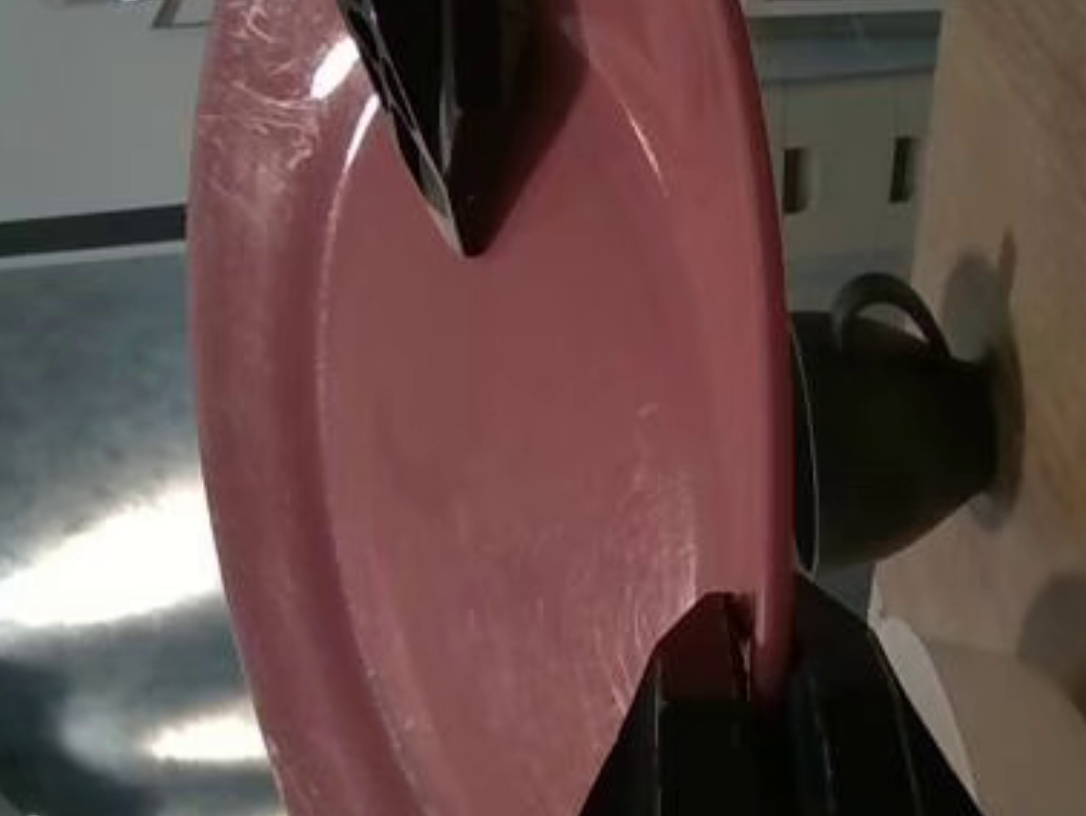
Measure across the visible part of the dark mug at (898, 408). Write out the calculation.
Actual span: about 8.5 cm
Edge pixels: (897, 279), (901, 549)
Span in the image = sqrt((901 - 897)^2 + (549 - 279)^2) = 270 px
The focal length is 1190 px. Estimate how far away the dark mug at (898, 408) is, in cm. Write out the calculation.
Distance = focal length * actual span / span in the image = 1190 * 8.5 / 270 = 37.5 cm
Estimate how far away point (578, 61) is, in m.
0.134
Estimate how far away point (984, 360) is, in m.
0.409
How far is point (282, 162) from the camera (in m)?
0.207
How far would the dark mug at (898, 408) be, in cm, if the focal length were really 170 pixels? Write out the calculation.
Distance = focal length * actual span / span in the image = 170 * 8.5 / 270 = 5.4 cm
